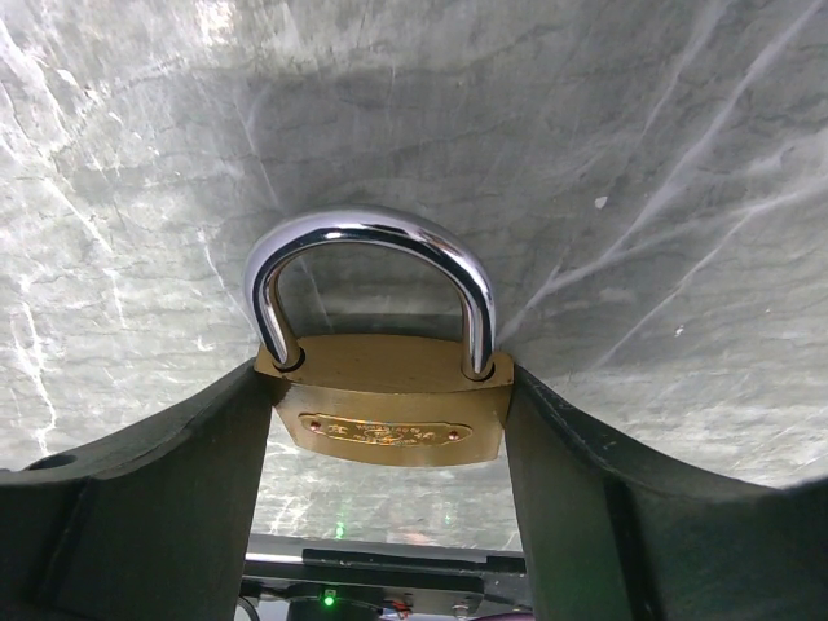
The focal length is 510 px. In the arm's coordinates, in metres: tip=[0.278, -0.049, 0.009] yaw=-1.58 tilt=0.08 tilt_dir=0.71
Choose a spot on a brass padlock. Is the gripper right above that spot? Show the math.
Brass padlock: pixel (390, 400)
Going straight down, the gripper lands at: (392, 373)
Offset right in the picture ~ 0.001 m
Offset up in the picture ~ 0.011 m (measured parallel to the ground, though from here the point appears below the landing spot)
Picture right, in the arm's axes = (cos(yaw), sin(yaw)) = (cos(-1.58), sin(-1.58)) = (-0.009, -1.000)
Picture up, in the arm's axes = (-sin(yaw), cos(yaw)) = (1.000, -0.009)
Move = offset right * picture right + offset up * picture up = 0.001 * (-0.009, -1.000) + 0.011 * (1.000, -0.009) = (0.011, -0.001) m
Goal = tip + move = (0.278, -0.049) + (0.011, -0.001) = (0.289, -0.050) m
Distance to move = sqrt(0.011**2 + (-0.001)**2) = 0.011 m
Lined up (within 0.02 m)? 0.011 < 0.02, so yes
